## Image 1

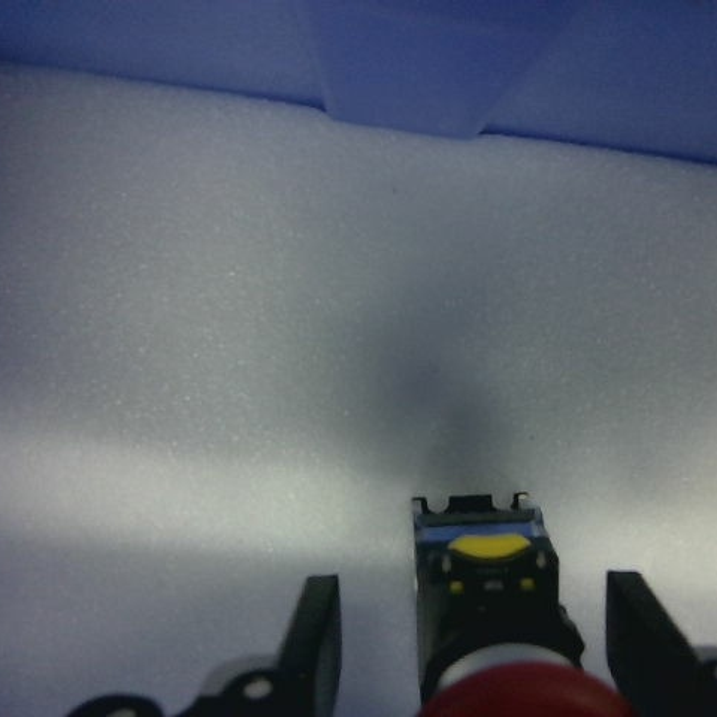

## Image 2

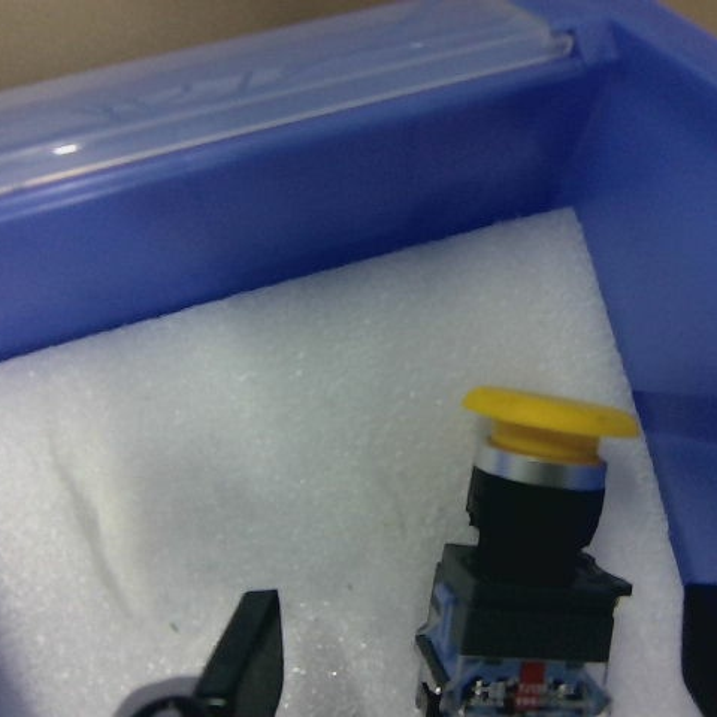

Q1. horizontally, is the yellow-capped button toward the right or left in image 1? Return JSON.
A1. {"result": "right"}

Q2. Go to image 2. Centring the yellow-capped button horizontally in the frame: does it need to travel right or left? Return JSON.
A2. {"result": "left"}

